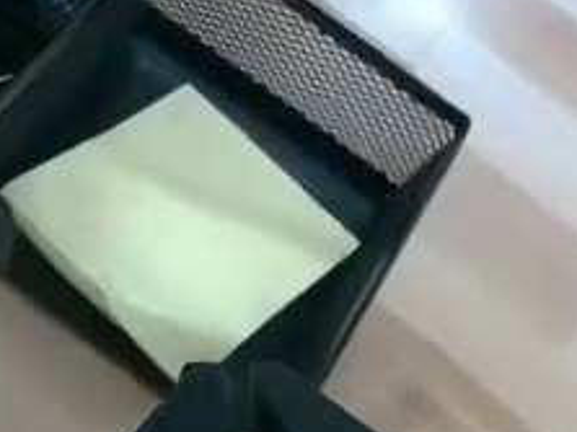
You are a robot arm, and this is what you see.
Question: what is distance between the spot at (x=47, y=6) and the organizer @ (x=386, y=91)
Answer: It's about 10.5 centimeters.

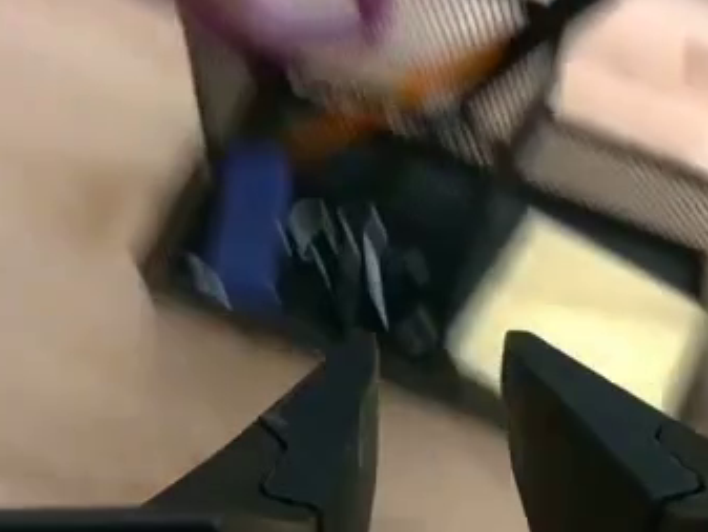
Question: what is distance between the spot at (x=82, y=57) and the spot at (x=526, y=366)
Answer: It's about 26.2 centimeters.

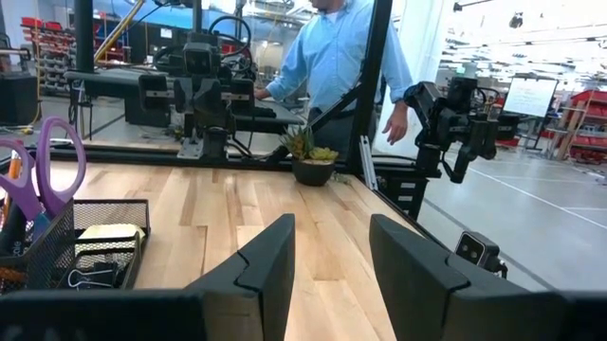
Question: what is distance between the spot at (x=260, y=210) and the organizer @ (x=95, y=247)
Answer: It's about 26.5 centimeters.

